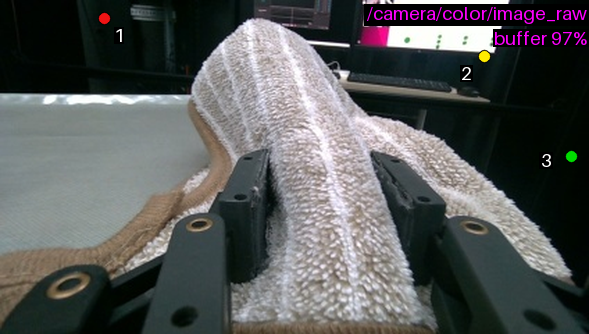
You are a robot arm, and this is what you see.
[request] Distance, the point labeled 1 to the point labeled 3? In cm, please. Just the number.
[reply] 179.1
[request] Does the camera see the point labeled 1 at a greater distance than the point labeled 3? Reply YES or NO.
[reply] YES
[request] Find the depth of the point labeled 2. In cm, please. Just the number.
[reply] 127.2
